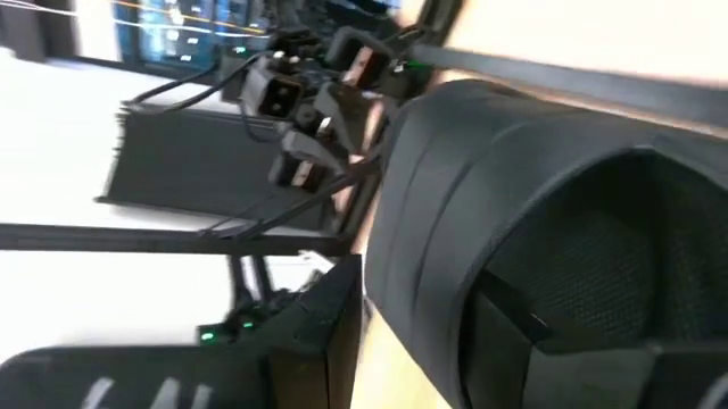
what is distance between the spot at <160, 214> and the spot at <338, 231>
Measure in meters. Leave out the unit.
2.746

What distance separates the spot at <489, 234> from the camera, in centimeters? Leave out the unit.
7.7

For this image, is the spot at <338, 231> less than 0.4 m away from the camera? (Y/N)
N

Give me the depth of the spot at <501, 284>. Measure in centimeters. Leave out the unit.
8.4

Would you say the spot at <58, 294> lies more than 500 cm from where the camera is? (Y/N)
N

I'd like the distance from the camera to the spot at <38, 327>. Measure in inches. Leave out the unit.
111.0

